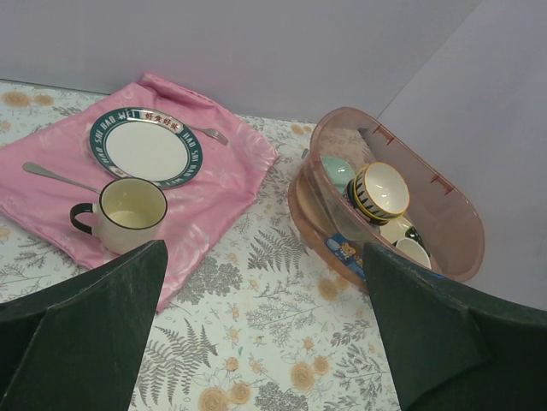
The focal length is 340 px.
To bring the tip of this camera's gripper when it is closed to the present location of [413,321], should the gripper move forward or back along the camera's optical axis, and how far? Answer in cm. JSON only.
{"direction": "back", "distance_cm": 5.0}

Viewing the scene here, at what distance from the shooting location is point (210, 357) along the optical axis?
475 millimetres

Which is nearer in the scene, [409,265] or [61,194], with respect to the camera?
[409,265]

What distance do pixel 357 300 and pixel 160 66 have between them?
61.6cm

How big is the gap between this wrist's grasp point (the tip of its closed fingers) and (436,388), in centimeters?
8.3

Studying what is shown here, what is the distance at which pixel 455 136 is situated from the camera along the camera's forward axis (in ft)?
2.76

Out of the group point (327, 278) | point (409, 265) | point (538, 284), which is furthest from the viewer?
point (538, 284)

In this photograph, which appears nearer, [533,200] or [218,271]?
[218,271]

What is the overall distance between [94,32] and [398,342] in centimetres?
69.8

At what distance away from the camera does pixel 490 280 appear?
2.547ft

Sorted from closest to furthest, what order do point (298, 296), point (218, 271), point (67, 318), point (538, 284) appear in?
1. point (67, 318)
2. point (218, 271)
3. point (298, 296)
4. point (538, 284)

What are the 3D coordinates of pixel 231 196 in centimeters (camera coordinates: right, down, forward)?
(-6.8, -2.3, 64.5)

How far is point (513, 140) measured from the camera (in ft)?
2.40

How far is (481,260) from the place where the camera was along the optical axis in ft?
2.07

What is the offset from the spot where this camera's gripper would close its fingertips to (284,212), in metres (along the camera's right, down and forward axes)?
(0.038, -0.009, 0.552)

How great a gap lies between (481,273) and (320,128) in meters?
0.53

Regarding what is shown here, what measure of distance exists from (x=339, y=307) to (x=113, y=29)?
0.66m

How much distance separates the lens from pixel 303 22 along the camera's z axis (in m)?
0.70

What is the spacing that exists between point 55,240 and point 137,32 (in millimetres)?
408

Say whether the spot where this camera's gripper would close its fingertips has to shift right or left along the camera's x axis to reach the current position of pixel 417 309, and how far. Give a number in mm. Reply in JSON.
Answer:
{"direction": "right", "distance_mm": 45}

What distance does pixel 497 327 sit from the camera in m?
0.06

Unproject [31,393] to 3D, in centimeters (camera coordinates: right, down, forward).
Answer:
(-4.9, 3.8, 6.8)

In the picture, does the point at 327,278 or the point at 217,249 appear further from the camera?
the point at 327,278

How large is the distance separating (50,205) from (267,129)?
514mm

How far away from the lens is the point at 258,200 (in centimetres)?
68.9

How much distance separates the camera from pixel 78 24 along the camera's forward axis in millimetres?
577

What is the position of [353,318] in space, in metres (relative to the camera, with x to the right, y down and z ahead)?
(0.161, 0.205, 0.622)
